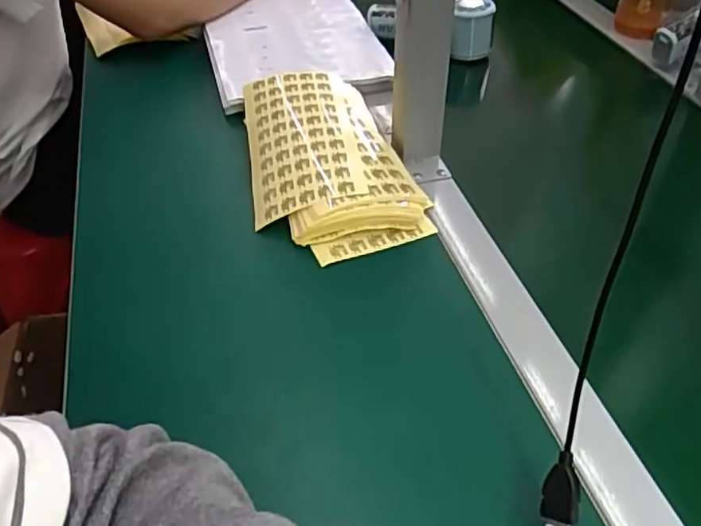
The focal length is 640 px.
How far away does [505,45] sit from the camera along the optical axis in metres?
1.053

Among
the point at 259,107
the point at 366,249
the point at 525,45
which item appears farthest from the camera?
the point at 525,45

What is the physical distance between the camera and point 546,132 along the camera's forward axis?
1074 mm

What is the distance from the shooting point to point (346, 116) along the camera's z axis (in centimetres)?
62.9

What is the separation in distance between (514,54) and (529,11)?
0.073 m

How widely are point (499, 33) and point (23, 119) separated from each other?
2.398 ft

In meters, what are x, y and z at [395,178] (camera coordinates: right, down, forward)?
(0.040, -0.075, 0.563)

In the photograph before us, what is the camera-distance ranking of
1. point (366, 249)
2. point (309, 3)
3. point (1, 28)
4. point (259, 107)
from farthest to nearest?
1. point (309, 3)
2. point (1, 28)
3. point (259, 107)
4. point (366, 249)

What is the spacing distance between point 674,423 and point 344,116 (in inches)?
19.69

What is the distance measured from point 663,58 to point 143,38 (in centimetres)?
62.1

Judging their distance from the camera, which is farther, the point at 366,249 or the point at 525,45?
the point at 525,45

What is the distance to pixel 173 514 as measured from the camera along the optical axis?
0.284m

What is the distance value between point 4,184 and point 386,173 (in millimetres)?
590

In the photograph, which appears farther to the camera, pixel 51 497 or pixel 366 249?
pixel 366 249

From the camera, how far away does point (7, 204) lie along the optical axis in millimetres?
921

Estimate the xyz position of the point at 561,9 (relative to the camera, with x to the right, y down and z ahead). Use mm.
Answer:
(318, -383, 967)

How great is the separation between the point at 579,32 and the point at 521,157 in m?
0.224

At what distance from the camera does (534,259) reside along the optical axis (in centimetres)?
117.0

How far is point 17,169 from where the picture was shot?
852 mm

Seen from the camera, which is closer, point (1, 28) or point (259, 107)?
point (259, 107)

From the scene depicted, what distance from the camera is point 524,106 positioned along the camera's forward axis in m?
1.069

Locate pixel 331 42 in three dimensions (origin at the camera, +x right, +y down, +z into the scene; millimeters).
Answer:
(-23, -277, 801)

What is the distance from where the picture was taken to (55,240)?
955 millimetres
